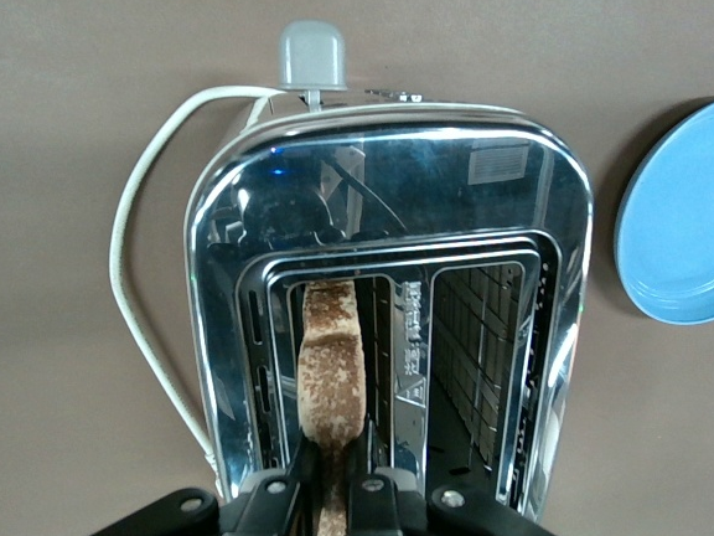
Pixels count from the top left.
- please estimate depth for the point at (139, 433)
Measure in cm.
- 38.6cm
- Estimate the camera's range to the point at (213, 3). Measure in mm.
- 288mm
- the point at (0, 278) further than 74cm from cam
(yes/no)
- no
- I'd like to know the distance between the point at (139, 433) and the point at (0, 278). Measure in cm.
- 15.4cm
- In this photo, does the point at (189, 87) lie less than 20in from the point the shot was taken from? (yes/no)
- yes
